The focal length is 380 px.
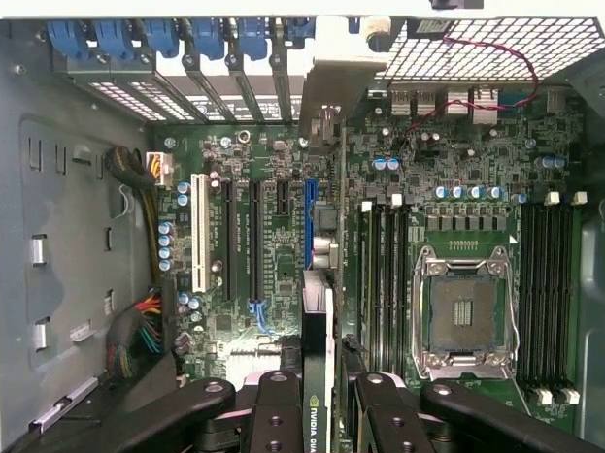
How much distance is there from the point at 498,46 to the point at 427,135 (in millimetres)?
100

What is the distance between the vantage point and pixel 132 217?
264mm

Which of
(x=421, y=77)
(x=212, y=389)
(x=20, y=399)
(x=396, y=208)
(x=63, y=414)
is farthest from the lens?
(x=396, y=208)

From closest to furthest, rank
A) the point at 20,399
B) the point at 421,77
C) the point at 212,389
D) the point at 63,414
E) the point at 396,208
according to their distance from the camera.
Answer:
the point at 212,389
the point at 20,399
the point at 63,414
the point at 421,77
the point at 396,208

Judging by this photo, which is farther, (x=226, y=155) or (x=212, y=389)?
(x=226, y=155)

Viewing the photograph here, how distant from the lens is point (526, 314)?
28.7 cm

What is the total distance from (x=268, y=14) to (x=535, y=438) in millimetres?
146

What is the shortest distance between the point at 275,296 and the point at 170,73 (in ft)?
0.56

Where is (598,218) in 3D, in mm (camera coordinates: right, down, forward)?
(216, -6, 276)

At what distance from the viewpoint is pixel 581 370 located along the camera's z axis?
28.8 centimetres

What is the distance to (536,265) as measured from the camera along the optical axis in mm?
287

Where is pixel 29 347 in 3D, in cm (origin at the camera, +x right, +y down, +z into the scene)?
(-11.8, 5.2, 16.3)

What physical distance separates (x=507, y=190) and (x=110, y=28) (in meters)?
0.27

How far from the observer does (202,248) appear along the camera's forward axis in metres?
0.28

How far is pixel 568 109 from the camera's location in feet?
0.93

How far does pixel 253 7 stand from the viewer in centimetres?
13.5

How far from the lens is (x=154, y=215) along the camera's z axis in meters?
0.28

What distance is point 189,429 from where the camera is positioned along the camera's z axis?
0.09 metres

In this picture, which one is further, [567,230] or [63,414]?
[567,230]

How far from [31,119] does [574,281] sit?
36.0 cm

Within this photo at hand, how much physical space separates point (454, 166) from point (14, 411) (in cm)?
29.4

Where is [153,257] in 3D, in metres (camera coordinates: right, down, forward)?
(-0.113, 0.024, 0.289)

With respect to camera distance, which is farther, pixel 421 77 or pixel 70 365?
pixel 421 77
